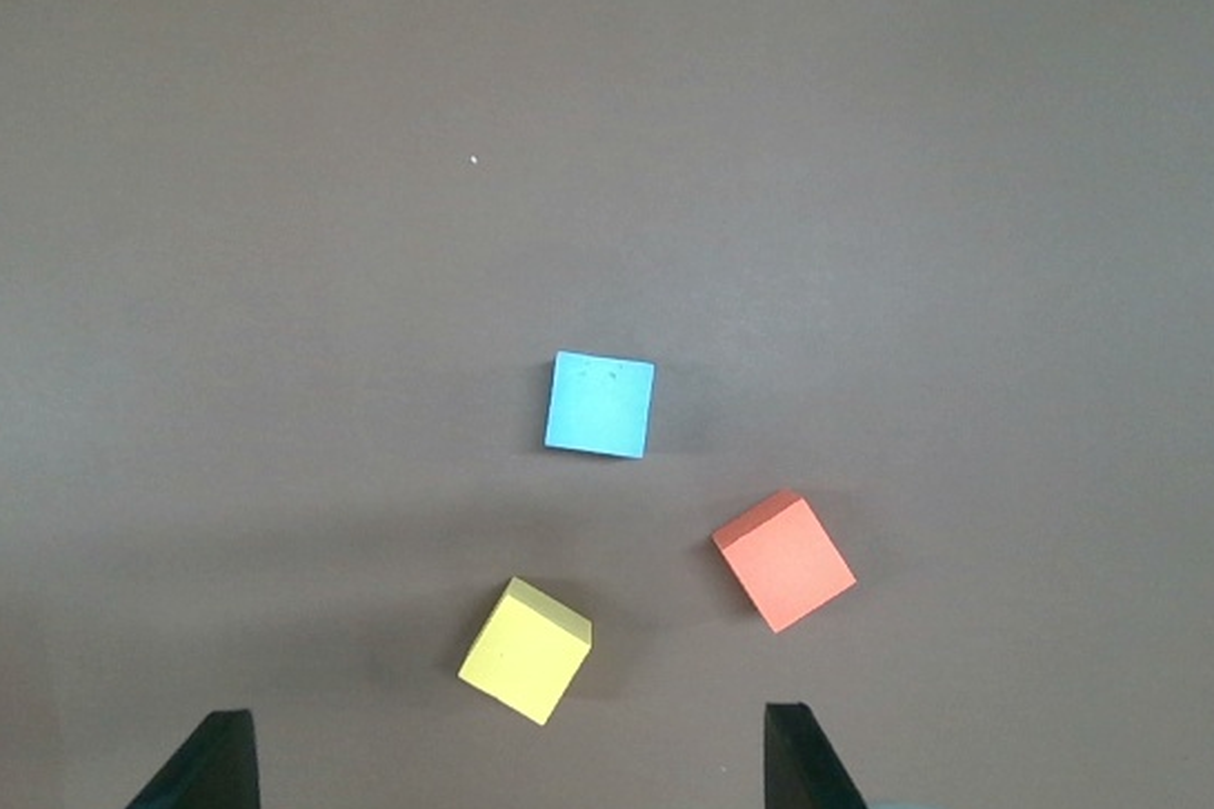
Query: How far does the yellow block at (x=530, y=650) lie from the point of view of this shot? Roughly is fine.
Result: Estimated at 53 centimeters.
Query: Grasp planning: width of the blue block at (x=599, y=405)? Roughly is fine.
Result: roughly 6 centimeters
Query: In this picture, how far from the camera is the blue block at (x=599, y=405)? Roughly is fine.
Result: The depth is 53 centimeters.
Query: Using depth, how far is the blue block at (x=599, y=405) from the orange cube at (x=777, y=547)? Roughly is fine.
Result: Looks like 14 centimeters.
